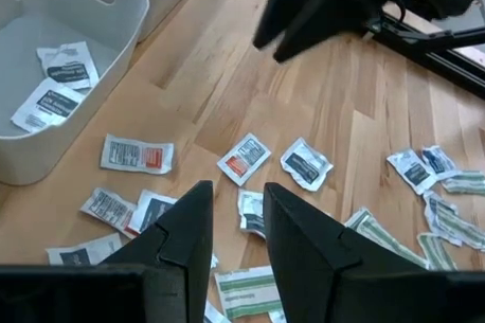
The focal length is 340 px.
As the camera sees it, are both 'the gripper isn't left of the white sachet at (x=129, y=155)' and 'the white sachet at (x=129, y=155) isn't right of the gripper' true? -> yes
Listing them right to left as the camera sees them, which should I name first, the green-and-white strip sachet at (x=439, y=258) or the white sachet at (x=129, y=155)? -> the green-and-white strip sachet
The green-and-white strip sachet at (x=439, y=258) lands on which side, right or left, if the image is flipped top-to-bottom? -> right
